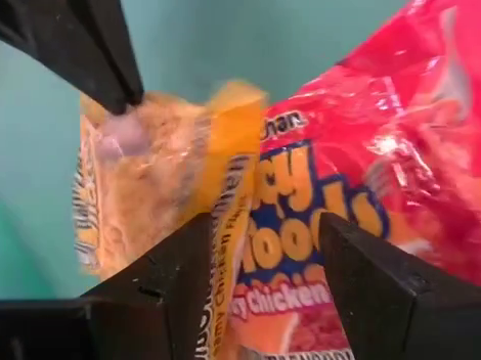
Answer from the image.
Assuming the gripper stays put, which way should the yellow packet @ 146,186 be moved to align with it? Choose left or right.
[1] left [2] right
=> 2
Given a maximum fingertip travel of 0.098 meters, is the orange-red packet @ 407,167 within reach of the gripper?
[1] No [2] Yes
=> 2
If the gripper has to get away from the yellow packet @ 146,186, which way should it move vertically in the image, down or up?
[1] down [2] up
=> 1
